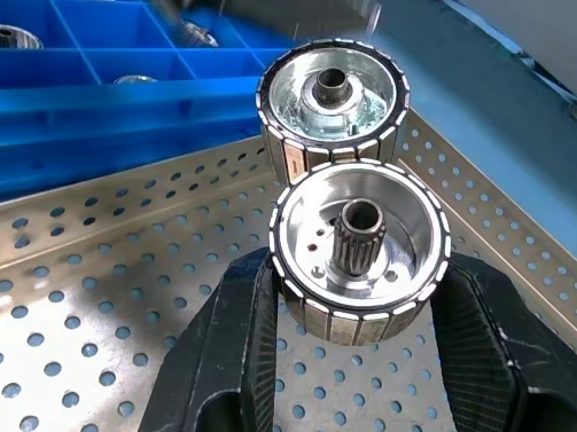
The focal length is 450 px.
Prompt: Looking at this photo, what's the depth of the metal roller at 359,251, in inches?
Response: Approx. 3.3 inches.

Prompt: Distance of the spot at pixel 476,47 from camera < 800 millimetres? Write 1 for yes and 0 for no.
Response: 1

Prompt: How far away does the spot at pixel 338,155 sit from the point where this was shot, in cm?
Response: Approx. 10.5 centimetres.

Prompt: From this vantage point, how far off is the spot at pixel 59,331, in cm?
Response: Approx. 18.4 centimetres.

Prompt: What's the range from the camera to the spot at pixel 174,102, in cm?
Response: Approx. 22.0 centimetres.

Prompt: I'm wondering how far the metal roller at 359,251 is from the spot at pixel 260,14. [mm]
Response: Approx. 97 millimetres.

